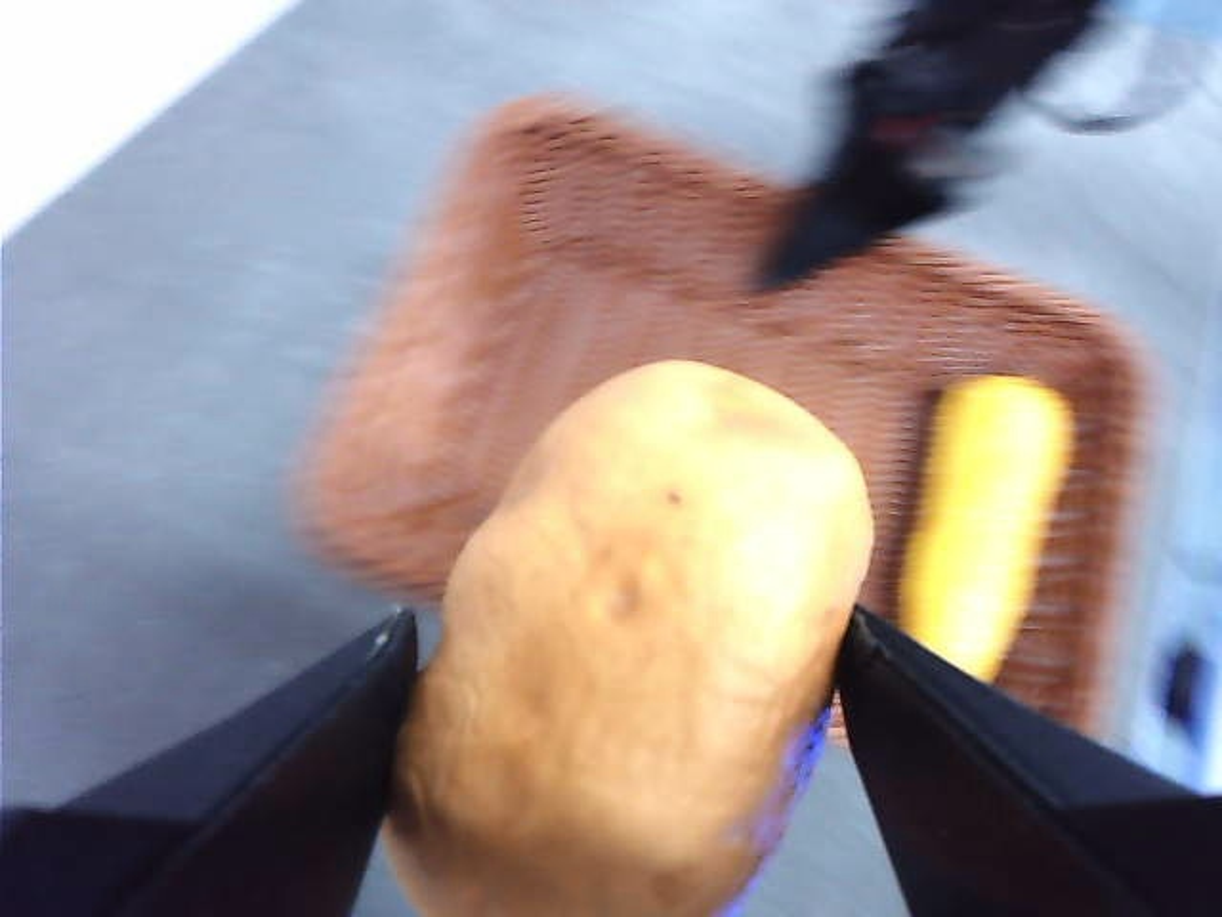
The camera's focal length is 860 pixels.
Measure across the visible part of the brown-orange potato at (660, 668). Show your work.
Physical size ≈ 5.3 cm
Opposite edges: (441, 603), (822, 716)
Size in pixels = √((822 − 441)² + (716 − 603)²) = 397 px
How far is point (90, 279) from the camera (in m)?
0.582
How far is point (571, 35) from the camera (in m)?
0.708
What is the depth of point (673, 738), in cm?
9.9
